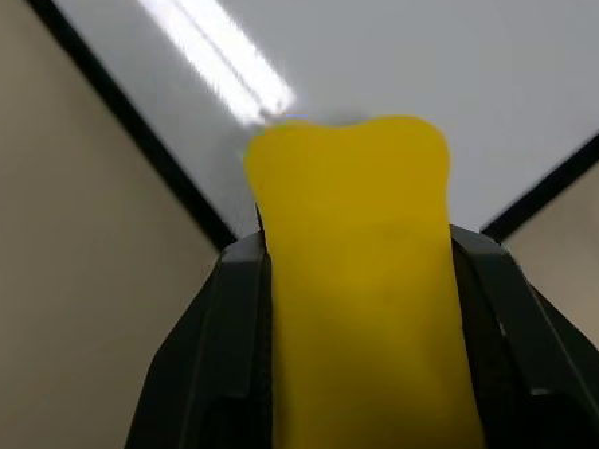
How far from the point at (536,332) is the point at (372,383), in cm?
2 centimeters
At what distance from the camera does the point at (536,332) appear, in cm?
7 centimeters
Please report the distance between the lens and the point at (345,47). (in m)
0.11 meters
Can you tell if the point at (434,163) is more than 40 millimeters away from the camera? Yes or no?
yes
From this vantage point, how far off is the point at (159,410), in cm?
6 centimeters
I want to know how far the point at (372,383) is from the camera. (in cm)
8 centimeters
